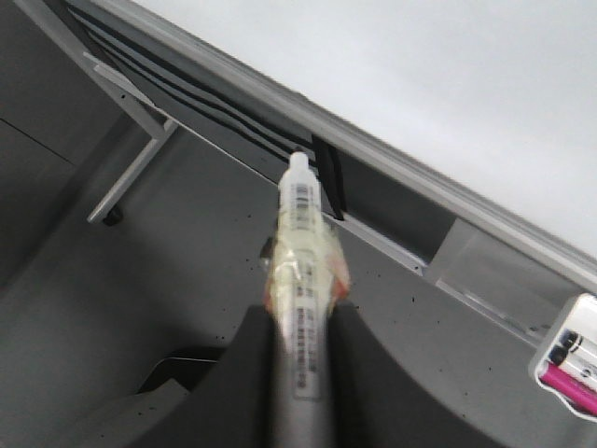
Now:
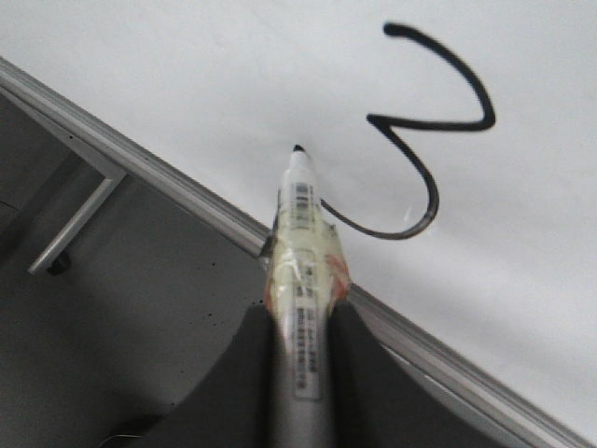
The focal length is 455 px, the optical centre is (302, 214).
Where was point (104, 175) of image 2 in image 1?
[151, 136]
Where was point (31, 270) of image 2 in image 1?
[89, 219]
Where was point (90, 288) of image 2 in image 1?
[141, 237]
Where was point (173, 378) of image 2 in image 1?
[216, 314]
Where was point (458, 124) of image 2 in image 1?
out of view
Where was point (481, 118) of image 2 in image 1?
out of view
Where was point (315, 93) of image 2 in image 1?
out of view
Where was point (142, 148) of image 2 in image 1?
[194, 38]
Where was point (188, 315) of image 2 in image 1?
[228, 259]
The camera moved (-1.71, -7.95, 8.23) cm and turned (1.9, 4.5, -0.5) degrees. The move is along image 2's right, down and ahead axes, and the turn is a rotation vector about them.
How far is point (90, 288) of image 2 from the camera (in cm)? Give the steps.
In image 1: (141, 237)
Lens distortion: small
Without the rotation = (141, 237) rotated by (-1.9, -4.5, 0.5) degrees = (99, 252)
Parallax in y = 252 - 288 = -36 px
Pixels from centre = 252 - 214 = 38 px
Depth = (focal length × move down - pixels from centre × move ahead) / parallax = (455 × (-7.95) - 38 × 8.23) / (-36) = (-3617.25 - 312.74) / (-36) = -3929.99 / (-36) = 109.2 cm
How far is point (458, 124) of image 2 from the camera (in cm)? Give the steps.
In image 1: out of view, so can't triangulate
Depth ≈ 13.9 cm
